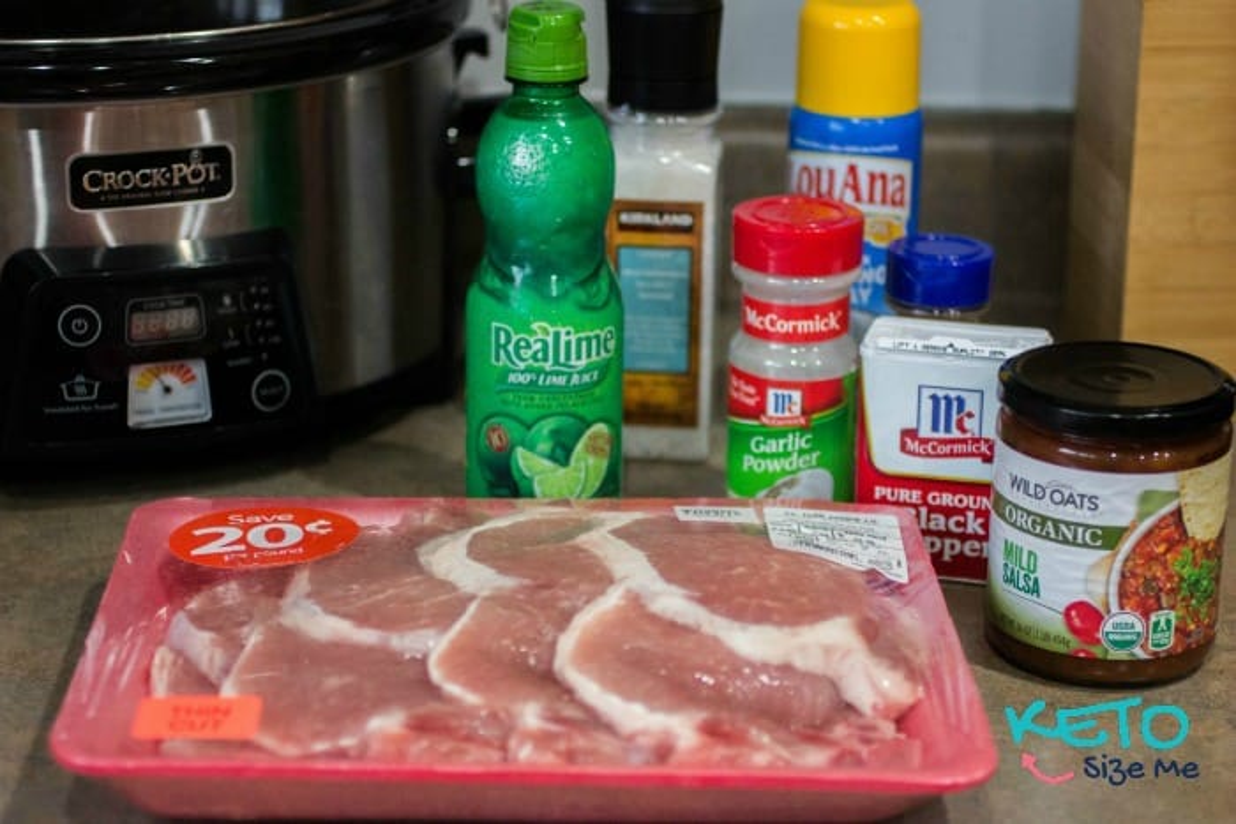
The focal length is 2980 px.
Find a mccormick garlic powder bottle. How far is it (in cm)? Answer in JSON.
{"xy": [793, 350], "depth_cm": 118.8}
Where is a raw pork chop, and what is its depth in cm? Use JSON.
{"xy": [705, 692], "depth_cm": 102.1}
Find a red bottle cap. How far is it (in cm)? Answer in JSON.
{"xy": [798, 235], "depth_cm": 115.8}
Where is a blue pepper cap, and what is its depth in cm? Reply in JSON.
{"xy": [940, 272], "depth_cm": 119.7}
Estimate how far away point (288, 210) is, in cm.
123.6
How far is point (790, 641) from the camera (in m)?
1.04
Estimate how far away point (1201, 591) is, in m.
1.09
